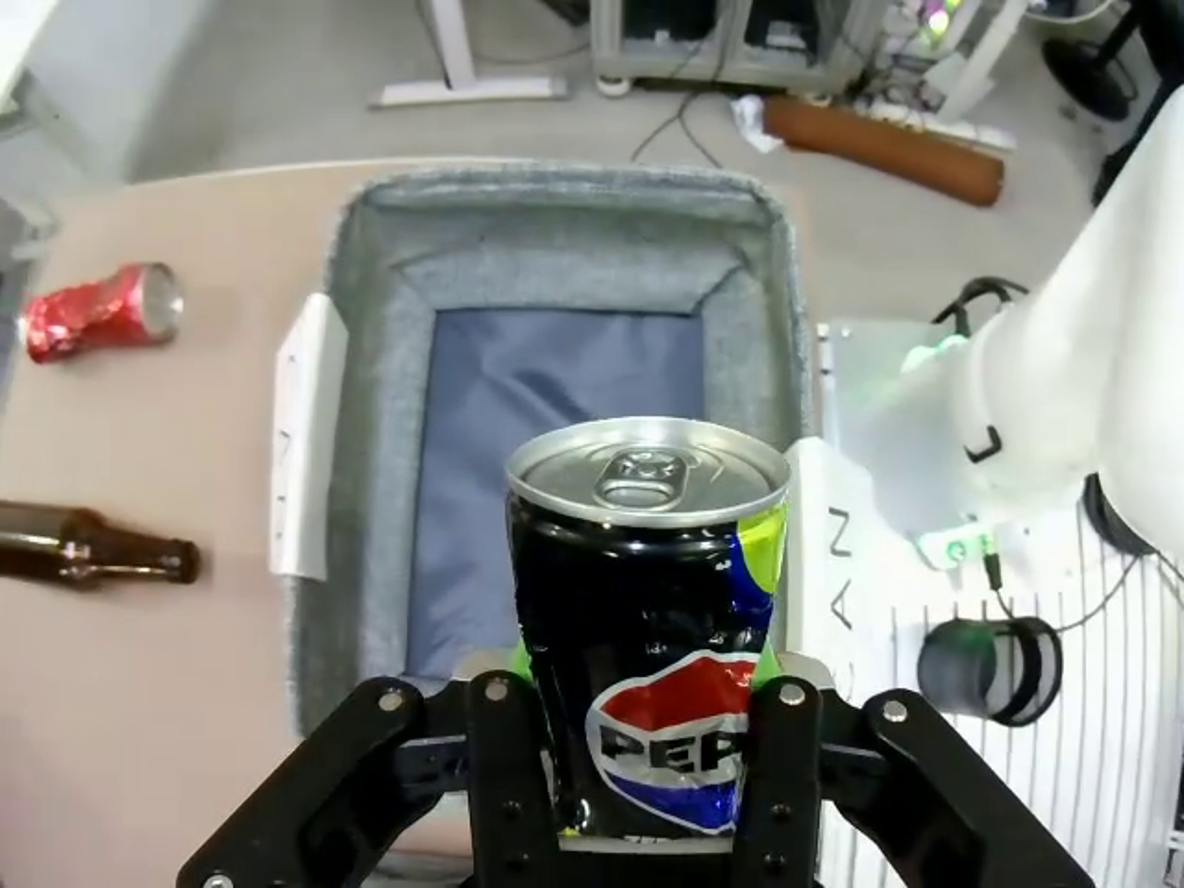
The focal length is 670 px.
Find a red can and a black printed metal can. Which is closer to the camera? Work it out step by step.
Red can: at (134, 306), depth ≈ 36.5 cm
Black printed metal can: at (648, 518), depth ≈ 10.4 cm
Compare the depths: 10.4 < 36.5
Closer to the camera: black printed metal can
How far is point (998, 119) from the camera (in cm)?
135.5
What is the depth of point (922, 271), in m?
1.22
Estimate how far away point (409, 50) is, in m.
1.36
